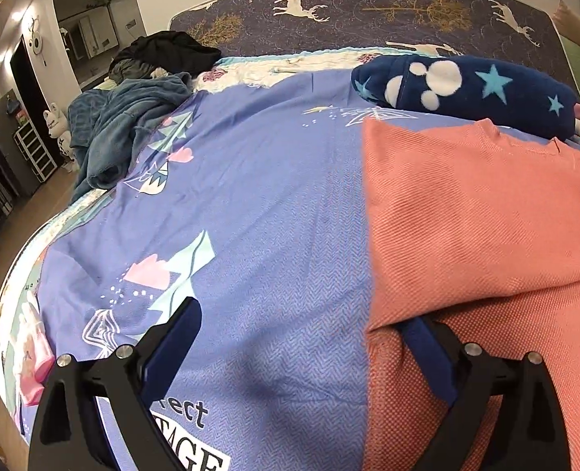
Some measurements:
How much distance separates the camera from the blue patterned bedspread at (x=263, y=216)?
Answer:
Its depth is about 23.9 cm.
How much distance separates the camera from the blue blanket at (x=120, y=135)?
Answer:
Its depth is about 46.9 cm.
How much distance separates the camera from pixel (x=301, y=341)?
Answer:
Its depth is about 11.9 cm.
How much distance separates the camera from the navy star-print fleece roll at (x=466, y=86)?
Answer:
Its depth is about 23.2 cm.
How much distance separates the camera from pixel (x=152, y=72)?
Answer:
Its depth is about 71.3 cm.
